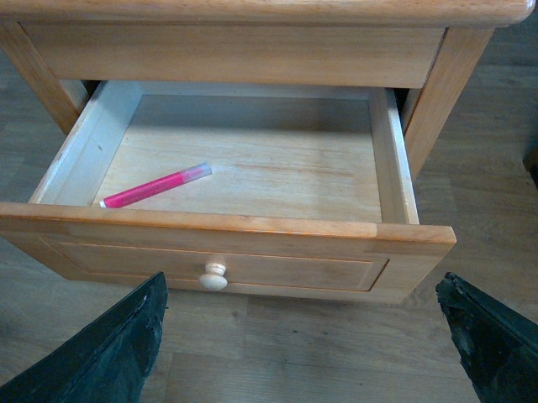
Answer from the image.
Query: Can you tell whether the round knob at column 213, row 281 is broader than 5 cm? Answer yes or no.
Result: No
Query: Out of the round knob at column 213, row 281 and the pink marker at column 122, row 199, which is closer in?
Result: The round knob
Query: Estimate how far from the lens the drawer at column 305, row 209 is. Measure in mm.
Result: 379 mm
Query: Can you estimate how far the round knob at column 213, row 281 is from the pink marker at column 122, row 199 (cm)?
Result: 17.0 cm
